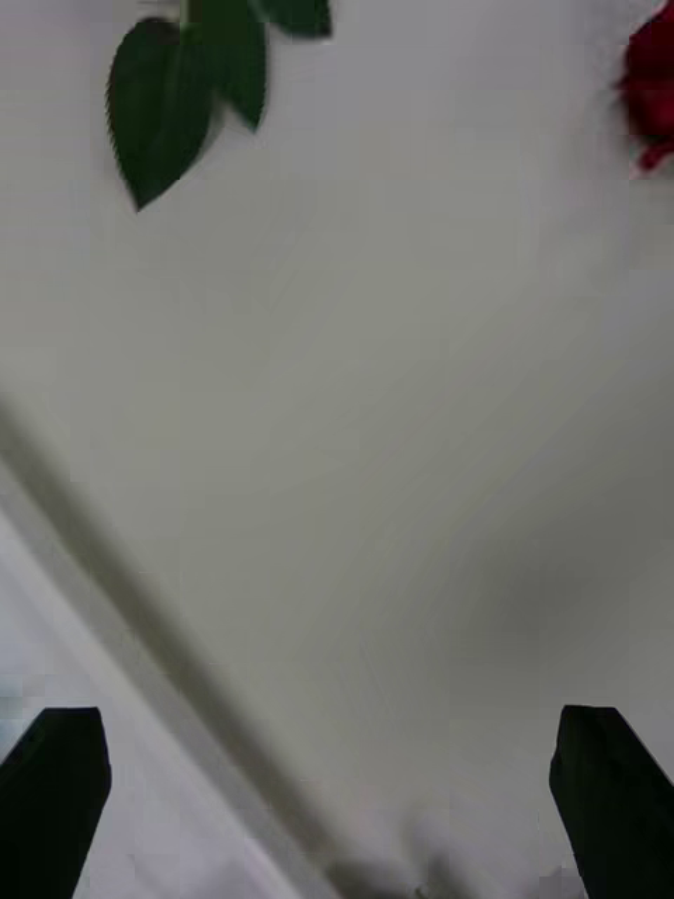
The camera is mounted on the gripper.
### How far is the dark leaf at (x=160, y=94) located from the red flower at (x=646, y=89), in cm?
About 21 cm.

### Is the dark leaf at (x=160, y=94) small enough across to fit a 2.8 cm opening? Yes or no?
No.

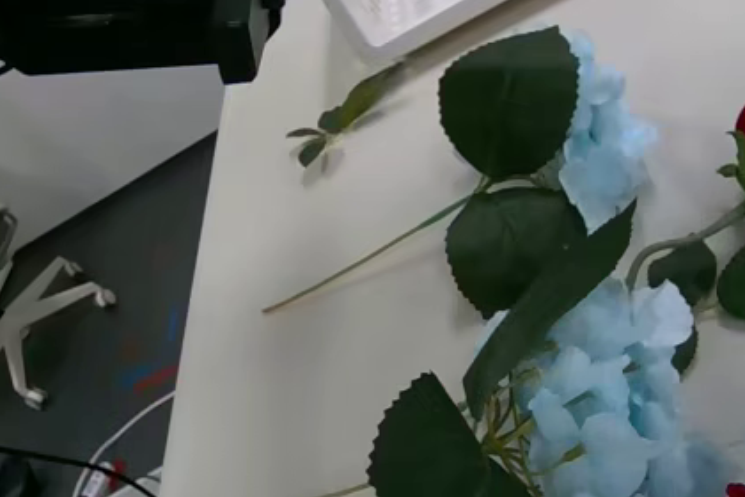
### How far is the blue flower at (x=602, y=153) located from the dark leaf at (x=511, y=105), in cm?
About 6 cm.

